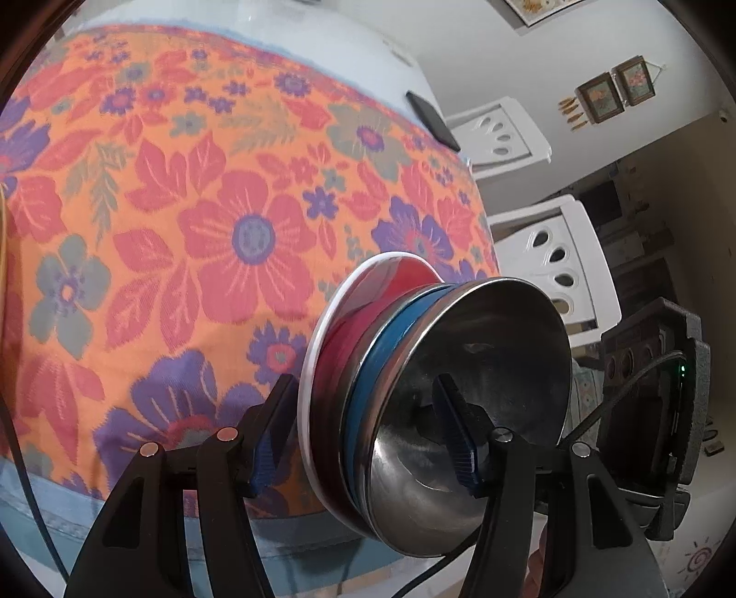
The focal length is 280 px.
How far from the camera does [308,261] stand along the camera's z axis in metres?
0.190

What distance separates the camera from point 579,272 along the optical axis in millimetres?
494

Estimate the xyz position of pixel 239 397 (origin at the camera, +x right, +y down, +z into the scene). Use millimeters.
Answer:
(-67, 48, 136)

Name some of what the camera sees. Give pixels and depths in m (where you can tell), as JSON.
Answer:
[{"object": "red bowl", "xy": [369, 317]}, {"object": "steel bowl", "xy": [484, 382], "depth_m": 0.142}, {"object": "table", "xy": [405, 54]}]

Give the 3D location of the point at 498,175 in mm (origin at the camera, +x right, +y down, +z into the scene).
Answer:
(353, -351, 633)

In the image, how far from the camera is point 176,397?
0.377 feet

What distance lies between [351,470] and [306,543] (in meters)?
0.106

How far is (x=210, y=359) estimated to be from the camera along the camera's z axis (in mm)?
133

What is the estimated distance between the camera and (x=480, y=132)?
2.350ft

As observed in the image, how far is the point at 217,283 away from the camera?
0.147 metres

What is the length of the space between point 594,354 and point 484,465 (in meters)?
3.760

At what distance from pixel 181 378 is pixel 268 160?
170 millimetres

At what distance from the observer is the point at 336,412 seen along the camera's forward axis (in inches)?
3.56

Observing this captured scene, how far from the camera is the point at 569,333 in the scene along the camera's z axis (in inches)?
19.55

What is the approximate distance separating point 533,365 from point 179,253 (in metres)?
0.205

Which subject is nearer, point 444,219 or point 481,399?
point 481,399

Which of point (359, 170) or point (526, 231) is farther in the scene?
point (526, 231)

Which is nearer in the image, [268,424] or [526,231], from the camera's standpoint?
[268,424]
